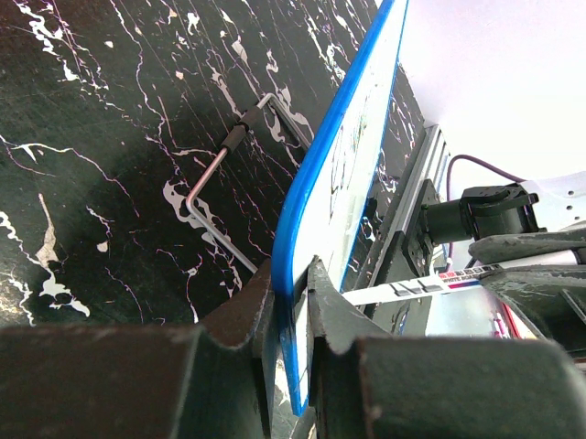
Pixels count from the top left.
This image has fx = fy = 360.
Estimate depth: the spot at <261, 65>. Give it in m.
Roughly 0.329 m.
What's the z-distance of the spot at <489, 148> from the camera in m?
Roughly 0.756 m.
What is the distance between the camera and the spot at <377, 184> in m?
0.474 m or so.
